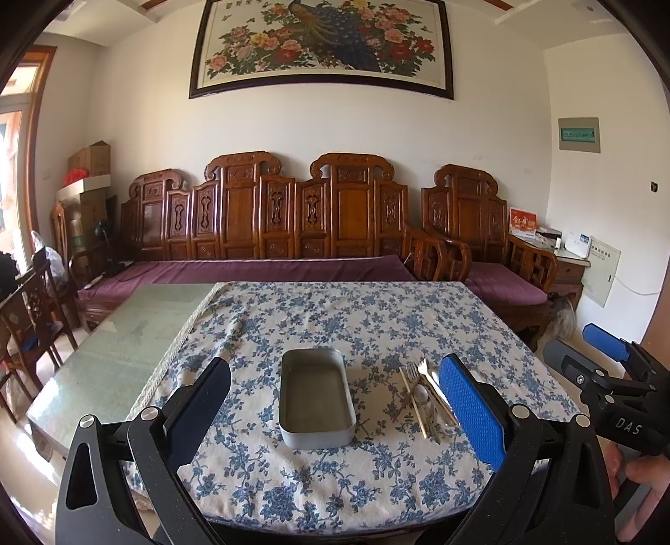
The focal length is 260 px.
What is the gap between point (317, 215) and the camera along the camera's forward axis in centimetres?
155.3

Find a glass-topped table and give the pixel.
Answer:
(124,345)

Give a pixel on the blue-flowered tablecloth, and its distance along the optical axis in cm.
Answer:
(336,318), 73.8 cm

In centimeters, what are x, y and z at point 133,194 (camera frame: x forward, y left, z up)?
(145.4, 151.6, 61.0)

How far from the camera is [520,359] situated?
530 millimetres

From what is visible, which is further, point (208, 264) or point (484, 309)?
point (208, 264)

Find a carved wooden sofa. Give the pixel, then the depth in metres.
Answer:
(272, 225), 1.549 metres

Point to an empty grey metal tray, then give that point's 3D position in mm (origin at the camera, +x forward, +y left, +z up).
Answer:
[317,399], at (454, 34, -244)

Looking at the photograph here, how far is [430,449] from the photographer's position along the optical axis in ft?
1.11

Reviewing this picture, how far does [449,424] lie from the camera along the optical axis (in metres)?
0.38

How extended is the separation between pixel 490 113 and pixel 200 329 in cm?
217.5

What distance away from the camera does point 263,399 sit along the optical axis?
44.5 cm

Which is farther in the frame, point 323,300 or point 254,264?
point 254,264

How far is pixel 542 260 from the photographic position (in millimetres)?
1217

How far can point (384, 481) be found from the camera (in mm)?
290

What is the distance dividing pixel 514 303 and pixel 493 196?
0.88 metres

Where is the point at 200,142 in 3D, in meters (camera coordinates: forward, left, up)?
(1.431, 0.910, 0.896)

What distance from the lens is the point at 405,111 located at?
4.650 ft

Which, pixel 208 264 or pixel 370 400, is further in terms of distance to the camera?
pixel 208 264

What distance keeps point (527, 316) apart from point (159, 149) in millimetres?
2596

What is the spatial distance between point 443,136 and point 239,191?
139.8 centimetres
